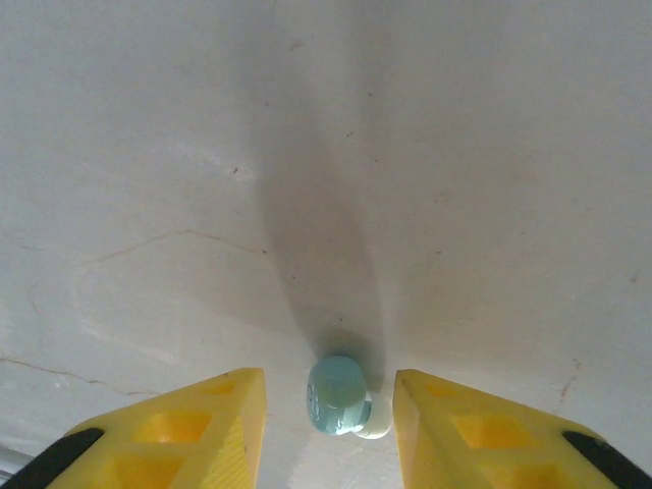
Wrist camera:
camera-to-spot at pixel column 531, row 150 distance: 68 millimetres
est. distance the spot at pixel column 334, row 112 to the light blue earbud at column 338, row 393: 62 millimetres
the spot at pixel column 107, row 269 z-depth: 102 millimetres
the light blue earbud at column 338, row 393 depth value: 93 millimetres
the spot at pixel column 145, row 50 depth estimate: 71 millimetres
